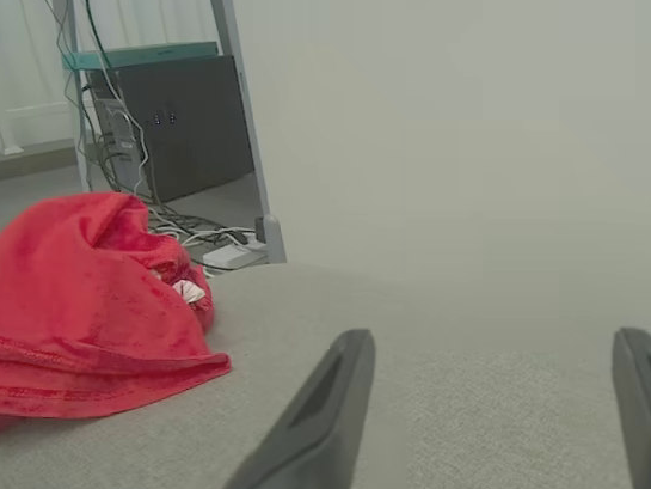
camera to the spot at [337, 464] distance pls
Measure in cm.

I'd estimate 8.2 cm.

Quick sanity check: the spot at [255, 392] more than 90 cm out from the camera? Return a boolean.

False

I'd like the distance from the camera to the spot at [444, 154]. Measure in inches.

Depth: 34.1 in.

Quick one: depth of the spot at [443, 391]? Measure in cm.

Approximately 38.0 cm.

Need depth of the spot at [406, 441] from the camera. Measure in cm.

It's 33.4 cm away.

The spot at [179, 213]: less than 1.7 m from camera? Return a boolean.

False

